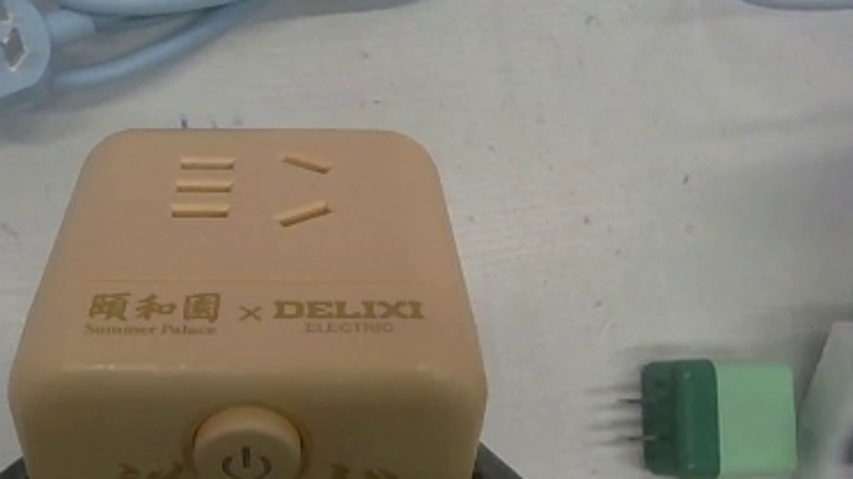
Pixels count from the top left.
Give the 3D distance separating the green plug at (716, 415) and the beige cube socket at (246, 381). I need it in cm. Number only.
25
Quick one: is the green plug under 12 cm wide?
Yes
checking depth order, the green plug or the beige cube socket at (246, 381) nearer the camera?
beige cube socket
